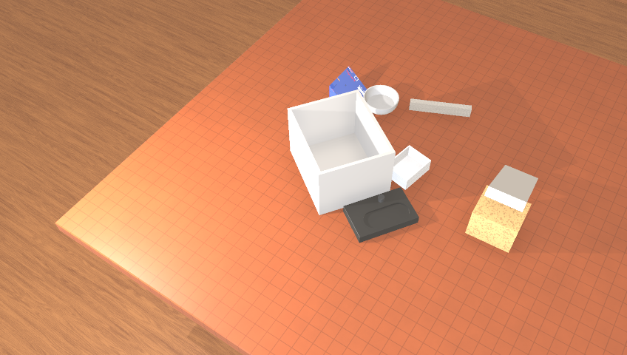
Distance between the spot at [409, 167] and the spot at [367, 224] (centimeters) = 17.5
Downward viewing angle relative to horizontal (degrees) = 52
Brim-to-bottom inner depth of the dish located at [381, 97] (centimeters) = 2.2
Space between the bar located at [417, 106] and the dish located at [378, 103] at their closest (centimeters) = 2.5
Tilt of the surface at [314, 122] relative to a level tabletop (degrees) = 90
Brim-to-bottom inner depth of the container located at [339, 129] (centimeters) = 12.0
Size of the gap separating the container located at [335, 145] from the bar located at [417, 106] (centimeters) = 13.8
